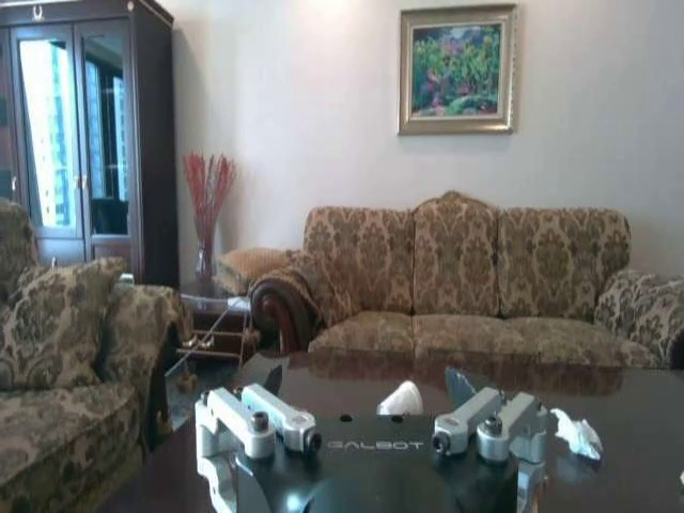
Input: Estimate, in the real 3D scene, the distance from the point at (52, 366) to the point at (198, 305). Answer in meters.
Output: 0.89 meters
Input: Camera-to-point at (386, 134) range, in meters?
Output: 2.58 meters
Input: Is it the point at (198, 305) or the point at (133, 61) that's closer to the camera?
Output: the point at (198, 305)
